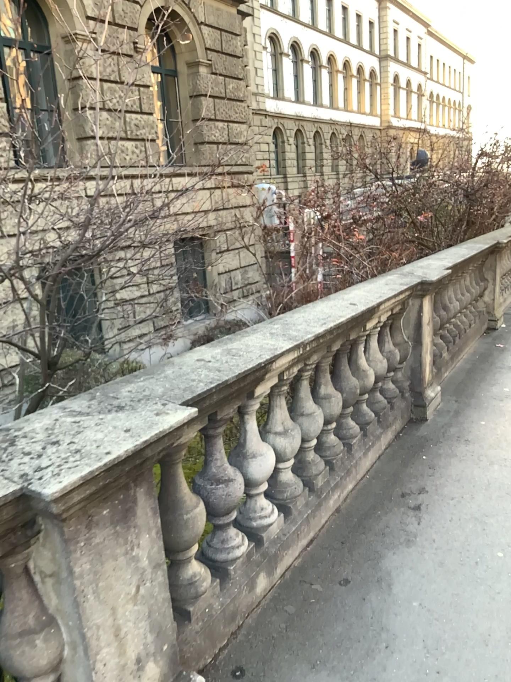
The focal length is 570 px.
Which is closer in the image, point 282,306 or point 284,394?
point 284,394

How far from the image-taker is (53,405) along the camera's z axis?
1672 mm

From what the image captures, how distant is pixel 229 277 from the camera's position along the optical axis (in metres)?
3.16

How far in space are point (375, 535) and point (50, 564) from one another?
177 centimetres

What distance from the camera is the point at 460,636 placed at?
2123 millimetres

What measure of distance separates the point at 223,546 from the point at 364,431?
4.91 feet

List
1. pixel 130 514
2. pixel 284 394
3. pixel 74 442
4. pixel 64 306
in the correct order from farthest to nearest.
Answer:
pixel 284 394, pixel 64 306, pixel 130 514, pixel 74 442

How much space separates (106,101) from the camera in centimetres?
213

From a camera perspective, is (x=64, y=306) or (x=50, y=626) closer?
(x=50, y=626)

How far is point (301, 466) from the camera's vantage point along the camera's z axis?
2.77 m

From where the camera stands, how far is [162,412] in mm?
1570

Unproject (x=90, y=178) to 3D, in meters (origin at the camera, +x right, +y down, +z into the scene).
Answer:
(-0.59, -0.56, 2.06)

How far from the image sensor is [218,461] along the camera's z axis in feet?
7.01

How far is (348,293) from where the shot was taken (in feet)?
11.0

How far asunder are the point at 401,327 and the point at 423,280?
363mm

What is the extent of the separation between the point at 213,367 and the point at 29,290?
721 mm

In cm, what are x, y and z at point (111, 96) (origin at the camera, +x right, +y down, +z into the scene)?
(-54, -89, 215)

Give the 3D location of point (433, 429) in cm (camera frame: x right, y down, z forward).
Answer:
(126, 67, 400)

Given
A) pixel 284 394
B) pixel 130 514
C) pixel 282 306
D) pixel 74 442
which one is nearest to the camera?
pixel 74 442

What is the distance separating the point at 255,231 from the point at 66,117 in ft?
4.87

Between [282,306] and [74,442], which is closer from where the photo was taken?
[74,442]

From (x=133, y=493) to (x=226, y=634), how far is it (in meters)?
0.93

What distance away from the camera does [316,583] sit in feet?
8.00
